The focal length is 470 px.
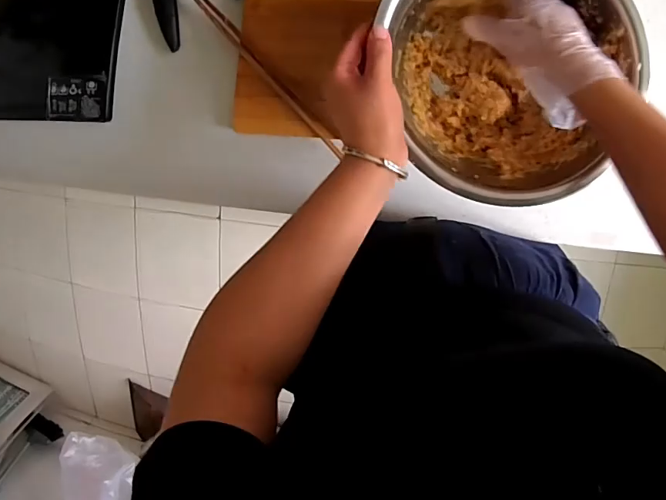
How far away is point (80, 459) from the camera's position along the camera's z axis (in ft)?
3.32

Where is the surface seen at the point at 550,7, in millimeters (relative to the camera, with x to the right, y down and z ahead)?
(180, -212, 339)

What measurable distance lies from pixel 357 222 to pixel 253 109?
0.716 feet

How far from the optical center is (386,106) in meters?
0.35

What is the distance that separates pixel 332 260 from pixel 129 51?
1.325 feet

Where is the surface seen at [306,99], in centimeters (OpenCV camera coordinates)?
(-3.2, -15.8, 48.7)

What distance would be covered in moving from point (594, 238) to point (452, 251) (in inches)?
9.72

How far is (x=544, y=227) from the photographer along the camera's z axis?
1.718ft

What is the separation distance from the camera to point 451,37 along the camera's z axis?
443 millimetres

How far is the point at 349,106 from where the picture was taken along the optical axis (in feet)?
1.16

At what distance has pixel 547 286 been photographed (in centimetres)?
38.0

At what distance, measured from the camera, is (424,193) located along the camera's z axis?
1.772ft

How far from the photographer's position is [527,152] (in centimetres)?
43.5

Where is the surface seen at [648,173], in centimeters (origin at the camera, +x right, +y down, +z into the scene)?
(20.9, -5.1, 26.3)

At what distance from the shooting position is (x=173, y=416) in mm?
310
